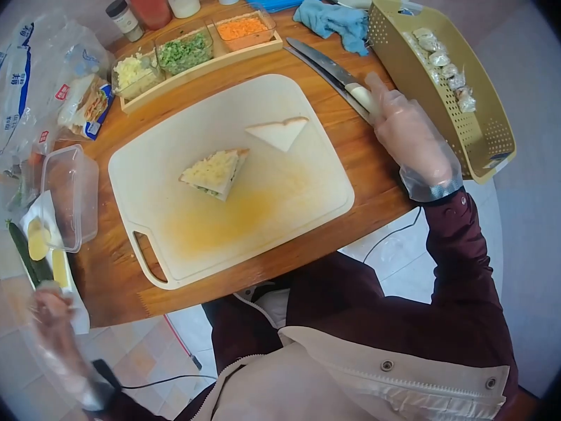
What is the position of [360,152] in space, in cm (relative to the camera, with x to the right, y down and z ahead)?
(11.9, -8.5, 29.8)

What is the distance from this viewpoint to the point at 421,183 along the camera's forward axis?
227 millimetres

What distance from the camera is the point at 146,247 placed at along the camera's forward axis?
0.278 m

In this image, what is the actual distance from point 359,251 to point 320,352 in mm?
767

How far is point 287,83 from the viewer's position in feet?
0.933

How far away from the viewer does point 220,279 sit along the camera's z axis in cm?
28.8

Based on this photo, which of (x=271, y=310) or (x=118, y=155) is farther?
(x=271, y=310)

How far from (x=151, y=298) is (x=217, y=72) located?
0.376m

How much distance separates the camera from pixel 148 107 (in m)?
0.274

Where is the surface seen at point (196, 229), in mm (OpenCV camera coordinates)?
(-115, 27, 281)

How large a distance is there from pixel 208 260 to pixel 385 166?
0.297 m

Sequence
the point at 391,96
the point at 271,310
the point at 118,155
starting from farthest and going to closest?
the point at 271,310 > the point at 118,155 > the point at 391,96

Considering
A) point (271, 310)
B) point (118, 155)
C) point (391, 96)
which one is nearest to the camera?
point (391, 96)

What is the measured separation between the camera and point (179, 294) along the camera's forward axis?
0.283 meters

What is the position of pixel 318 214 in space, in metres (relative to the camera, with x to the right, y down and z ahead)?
(0.052, 0.005, 0.290)

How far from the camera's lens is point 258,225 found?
286mm

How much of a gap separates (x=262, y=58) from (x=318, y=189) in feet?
0.772

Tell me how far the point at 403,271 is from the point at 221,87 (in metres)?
1.241

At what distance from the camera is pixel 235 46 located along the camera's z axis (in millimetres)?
253

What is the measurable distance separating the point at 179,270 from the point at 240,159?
0.181 meters

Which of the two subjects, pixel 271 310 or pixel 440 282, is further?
pixel 271 310

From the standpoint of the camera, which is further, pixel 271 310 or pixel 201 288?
pixel 271 310

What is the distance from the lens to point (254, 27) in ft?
0.883
